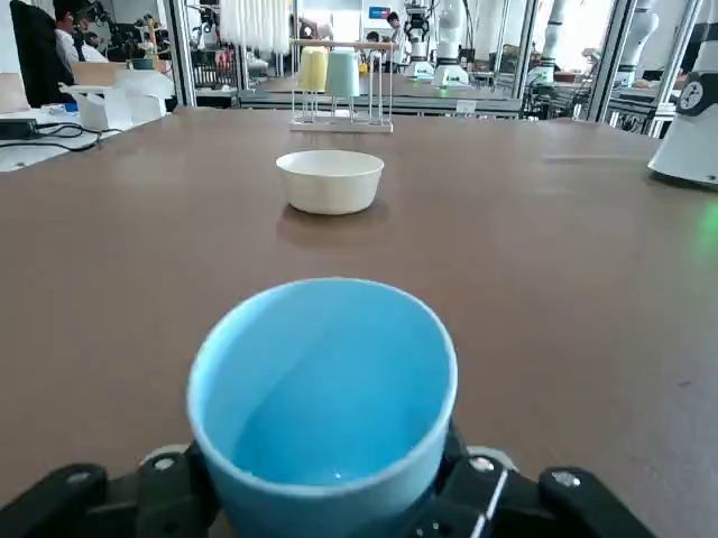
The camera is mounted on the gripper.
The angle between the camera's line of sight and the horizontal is 26°.
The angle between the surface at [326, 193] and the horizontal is 81°.
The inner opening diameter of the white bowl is 10.5cm.
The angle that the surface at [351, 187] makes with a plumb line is 10°.
